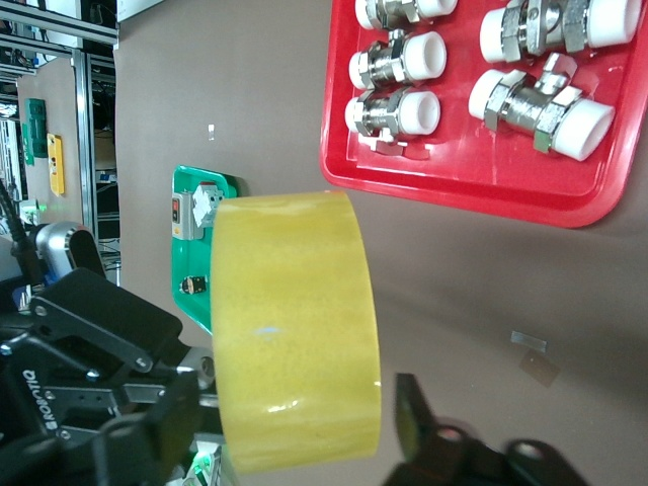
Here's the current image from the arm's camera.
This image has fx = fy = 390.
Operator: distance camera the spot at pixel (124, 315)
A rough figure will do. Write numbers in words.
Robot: Eight inches.
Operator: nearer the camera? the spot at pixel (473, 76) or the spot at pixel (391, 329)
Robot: The spot at pixel (473, 76).
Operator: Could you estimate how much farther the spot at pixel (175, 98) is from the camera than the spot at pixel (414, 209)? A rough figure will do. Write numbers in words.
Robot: Eighteen inches.
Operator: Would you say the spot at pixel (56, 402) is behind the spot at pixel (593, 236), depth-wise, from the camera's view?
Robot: No.
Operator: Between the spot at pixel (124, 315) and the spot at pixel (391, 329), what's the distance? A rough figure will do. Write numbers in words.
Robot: Thirteen inches.
